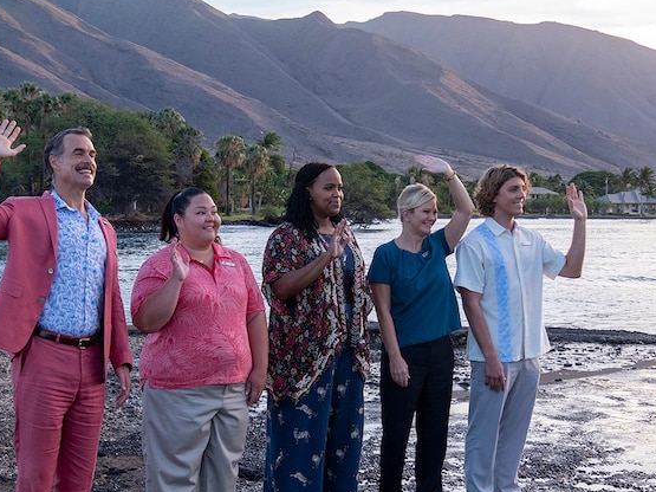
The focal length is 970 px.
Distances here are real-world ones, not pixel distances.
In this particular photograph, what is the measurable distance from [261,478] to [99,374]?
2599mm

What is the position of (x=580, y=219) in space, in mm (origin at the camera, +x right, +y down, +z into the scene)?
(1463, -153, 5717)

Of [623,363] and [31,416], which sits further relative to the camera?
[623,363]

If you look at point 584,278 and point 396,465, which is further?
point 584,278

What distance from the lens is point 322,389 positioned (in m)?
4.82

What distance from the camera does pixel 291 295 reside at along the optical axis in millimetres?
4783

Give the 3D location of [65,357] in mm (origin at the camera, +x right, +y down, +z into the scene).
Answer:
(-1117, 476, 4059)

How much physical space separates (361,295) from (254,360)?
0.73 metres

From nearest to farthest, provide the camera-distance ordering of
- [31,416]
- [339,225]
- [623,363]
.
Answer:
[31,416], [339,225], [623,363]

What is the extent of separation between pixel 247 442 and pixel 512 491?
8.38 ft

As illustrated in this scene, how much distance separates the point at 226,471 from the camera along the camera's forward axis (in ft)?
14.9

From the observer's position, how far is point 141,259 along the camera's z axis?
45.5 meters

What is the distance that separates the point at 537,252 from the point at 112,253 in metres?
2.49

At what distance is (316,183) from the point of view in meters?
4.94

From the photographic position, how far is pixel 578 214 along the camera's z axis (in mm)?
5765

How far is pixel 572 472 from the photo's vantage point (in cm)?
672

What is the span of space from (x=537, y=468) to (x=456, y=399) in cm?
304

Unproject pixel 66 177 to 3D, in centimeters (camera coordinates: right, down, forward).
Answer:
(-115, -30, 421)

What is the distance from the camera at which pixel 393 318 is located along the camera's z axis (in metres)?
5.34

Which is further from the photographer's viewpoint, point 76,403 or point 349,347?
point 349,347

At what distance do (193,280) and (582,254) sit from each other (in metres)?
2.39

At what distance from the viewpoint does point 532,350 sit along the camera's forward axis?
18.2 ft

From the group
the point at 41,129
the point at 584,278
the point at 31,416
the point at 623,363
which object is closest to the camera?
the point at 31,416
